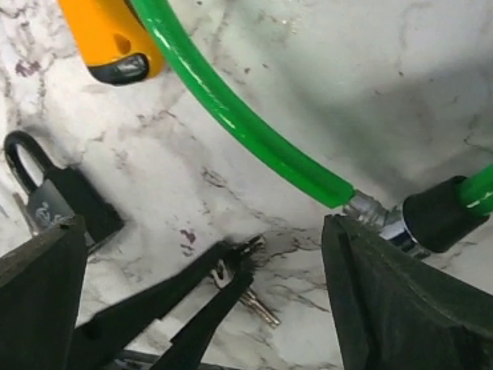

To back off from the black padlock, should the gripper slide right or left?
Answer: right
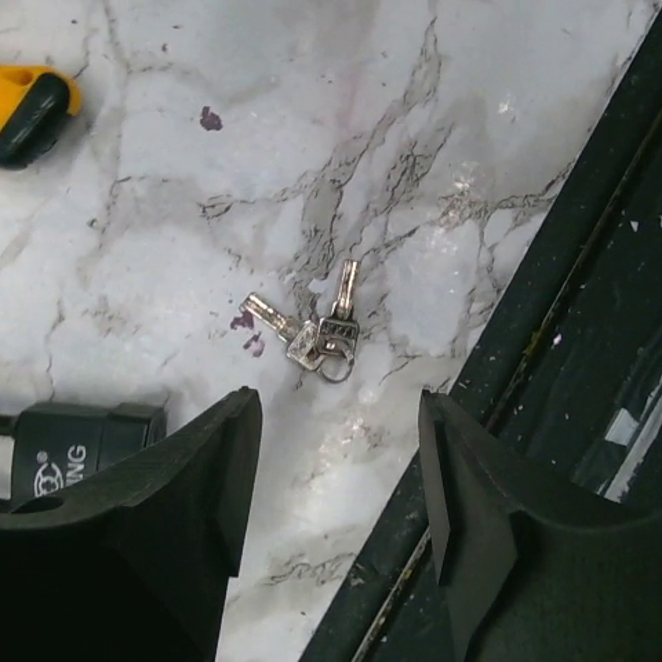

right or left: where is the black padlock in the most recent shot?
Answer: left
